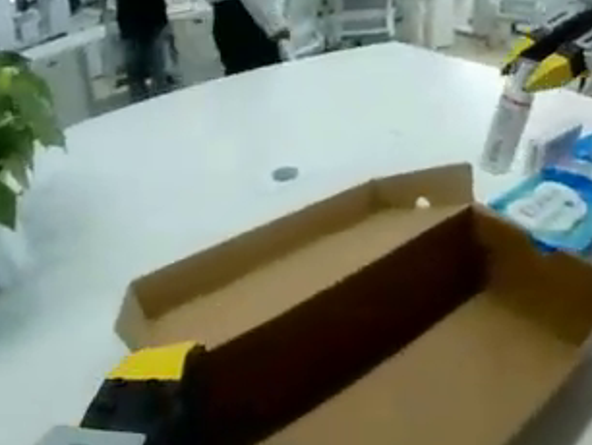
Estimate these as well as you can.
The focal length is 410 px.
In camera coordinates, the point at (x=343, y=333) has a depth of 305 mm.
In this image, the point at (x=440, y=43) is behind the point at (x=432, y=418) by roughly 3561 mm.
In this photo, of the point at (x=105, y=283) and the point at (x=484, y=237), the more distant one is the point at (x=105, y=283).
